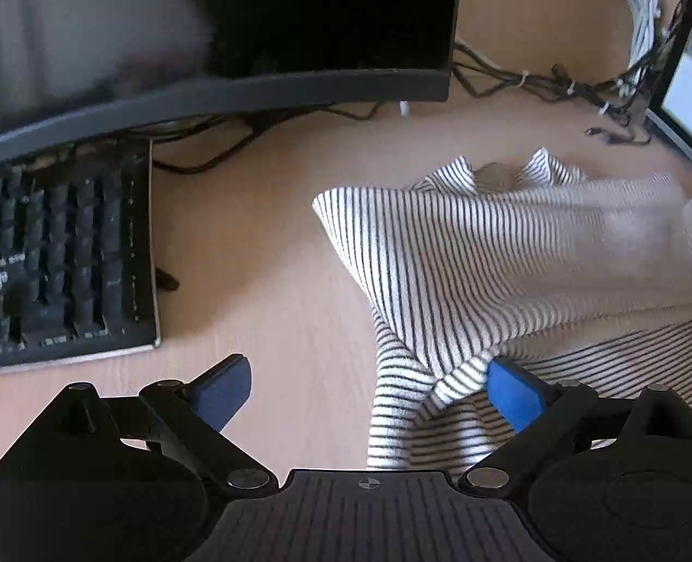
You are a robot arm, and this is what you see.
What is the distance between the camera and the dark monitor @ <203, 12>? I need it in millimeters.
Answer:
The camera is 183 mm from the dark monitor @ <203, 12>.
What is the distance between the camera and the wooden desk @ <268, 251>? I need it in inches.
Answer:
The wooden desk @ <268, 251> sits about 8.1 in away.
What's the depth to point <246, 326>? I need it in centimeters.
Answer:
The camera is 18.0 cm from point <246, 326>.
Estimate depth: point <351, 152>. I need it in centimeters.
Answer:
Point <351, 152> sits about 26.3 cm away.
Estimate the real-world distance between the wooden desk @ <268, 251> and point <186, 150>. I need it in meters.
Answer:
Roughly 0.120 m in a straight line.
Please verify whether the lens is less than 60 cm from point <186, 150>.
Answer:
yes
